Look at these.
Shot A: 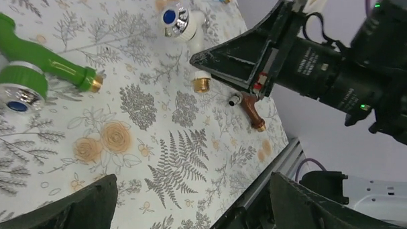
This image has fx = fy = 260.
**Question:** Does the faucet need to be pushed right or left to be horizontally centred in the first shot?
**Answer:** right

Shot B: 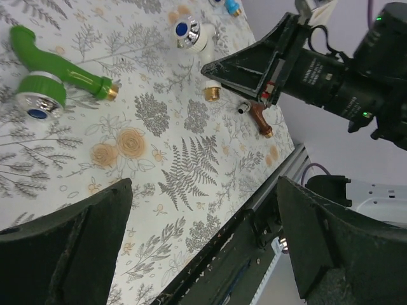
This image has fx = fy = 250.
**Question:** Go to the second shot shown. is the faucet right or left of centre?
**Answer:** left

